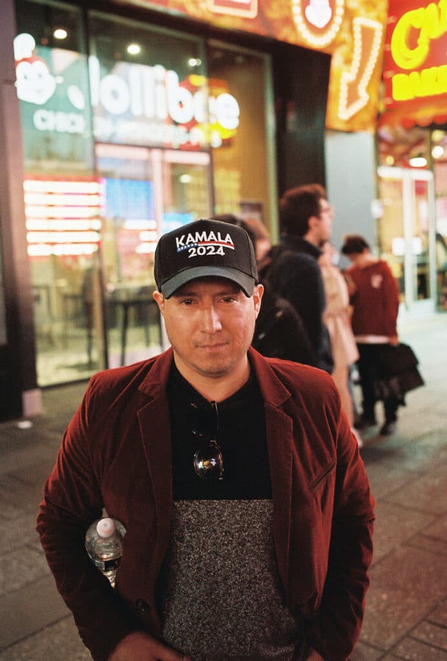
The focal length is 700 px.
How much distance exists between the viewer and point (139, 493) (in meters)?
1.65

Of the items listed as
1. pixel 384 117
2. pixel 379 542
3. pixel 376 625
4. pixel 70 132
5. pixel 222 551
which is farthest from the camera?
pixel 70 132

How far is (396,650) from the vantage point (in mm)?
3223

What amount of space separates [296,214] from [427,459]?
8.35 ft

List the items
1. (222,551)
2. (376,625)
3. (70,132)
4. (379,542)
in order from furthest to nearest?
1. (70,132)
2. (379,542)
3. (376,625)
4. (222,551)

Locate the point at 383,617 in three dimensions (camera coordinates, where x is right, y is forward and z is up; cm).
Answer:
(80, 350, -144)

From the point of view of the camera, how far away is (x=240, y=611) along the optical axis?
64.8 inches

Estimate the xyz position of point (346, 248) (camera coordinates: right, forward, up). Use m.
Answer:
(1.19, 6.71, 0.79)

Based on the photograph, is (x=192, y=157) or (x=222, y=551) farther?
(x=192, y=157)

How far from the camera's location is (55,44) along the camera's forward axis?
912cm

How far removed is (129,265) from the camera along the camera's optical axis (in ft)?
33.6

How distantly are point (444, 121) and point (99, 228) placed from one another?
486 centimetres

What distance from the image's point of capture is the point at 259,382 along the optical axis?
5.66 feet

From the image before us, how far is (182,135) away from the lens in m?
10.5

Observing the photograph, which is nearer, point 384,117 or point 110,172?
point 384,117

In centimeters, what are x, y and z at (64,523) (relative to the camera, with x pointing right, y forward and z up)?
(-41, 177, -49)

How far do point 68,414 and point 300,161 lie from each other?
5.40 metres

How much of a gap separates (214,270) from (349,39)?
17.4 ft

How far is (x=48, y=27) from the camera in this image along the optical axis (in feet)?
29.7

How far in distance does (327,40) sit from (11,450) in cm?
450

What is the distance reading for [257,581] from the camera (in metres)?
1.65

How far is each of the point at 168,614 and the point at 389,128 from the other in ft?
47.4

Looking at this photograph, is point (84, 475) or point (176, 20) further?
point (176, 20)
